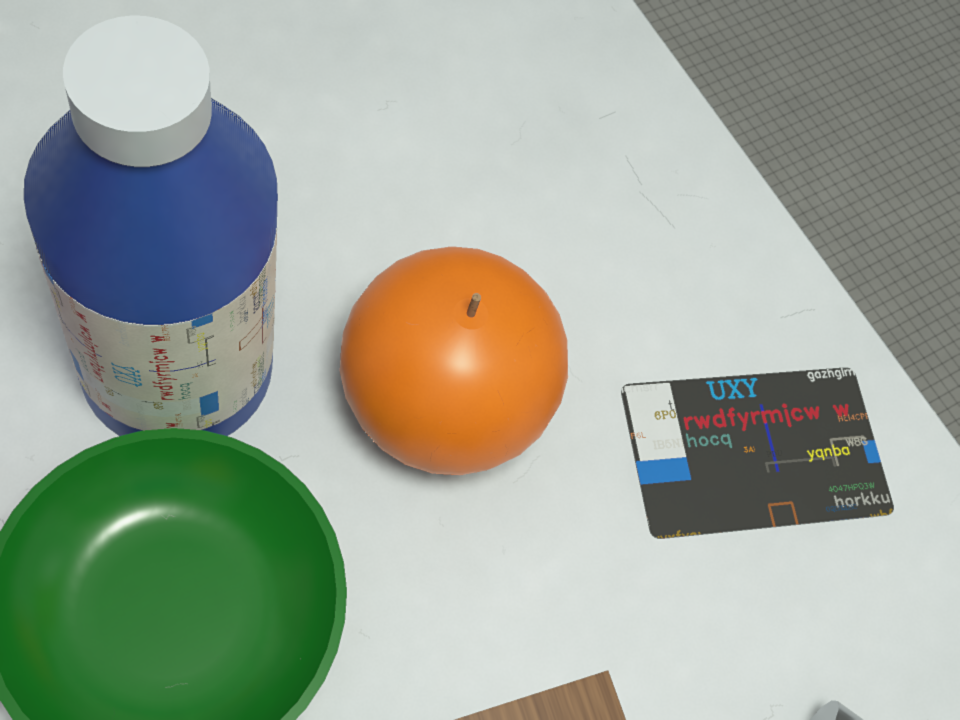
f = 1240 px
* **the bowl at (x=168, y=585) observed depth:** 0.36 m
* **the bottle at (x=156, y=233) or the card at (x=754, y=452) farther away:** The card
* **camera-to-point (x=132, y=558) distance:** 0.36 m
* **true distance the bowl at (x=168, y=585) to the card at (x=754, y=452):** 0.19 m
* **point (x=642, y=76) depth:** 0.47 m
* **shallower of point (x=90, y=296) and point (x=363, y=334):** Point (x=90, y=296)
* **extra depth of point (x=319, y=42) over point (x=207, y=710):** 0.11 m
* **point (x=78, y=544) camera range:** 0.36 m
